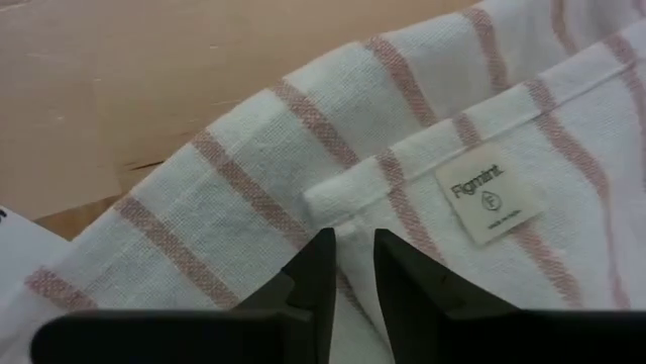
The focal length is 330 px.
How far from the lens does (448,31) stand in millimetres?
121

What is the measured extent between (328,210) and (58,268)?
0.09 meters

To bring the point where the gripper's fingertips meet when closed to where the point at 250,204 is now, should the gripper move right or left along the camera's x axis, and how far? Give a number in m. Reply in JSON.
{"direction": "left", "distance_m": 0.036}

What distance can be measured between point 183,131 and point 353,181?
6.3 centimetres

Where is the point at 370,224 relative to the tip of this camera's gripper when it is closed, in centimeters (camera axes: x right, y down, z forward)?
(0.6, -0.5, 0.6)

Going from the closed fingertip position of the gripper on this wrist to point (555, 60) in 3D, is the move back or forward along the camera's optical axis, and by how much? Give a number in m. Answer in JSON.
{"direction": "forward", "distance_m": 0.025}

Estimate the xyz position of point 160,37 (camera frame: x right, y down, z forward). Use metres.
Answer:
(-0.060, -0.054, 0.118)

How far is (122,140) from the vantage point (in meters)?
0.11

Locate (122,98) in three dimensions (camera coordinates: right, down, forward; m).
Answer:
(-0.072, -0.031, 0.115)

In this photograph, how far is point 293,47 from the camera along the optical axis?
0.12 m

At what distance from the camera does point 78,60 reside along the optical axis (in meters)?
0.11

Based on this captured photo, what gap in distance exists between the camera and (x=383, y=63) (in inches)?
4.56

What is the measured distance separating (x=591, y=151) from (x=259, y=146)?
13.0 centimetres

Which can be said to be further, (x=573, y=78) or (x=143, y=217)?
(x=573, y=78)

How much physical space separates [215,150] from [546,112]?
0.421 ft

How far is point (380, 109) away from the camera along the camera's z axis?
0.12 metres

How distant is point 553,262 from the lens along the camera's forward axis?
121 mm

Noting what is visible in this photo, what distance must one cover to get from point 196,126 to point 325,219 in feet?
0.19

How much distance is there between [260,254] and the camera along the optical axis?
112mm

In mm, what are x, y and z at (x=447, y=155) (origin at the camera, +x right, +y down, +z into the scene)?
(46, -11, 124)

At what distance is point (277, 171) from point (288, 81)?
32 millimetres

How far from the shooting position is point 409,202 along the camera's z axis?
0.393 ft

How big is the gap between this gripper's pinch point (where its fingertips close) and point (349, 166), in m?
0.03
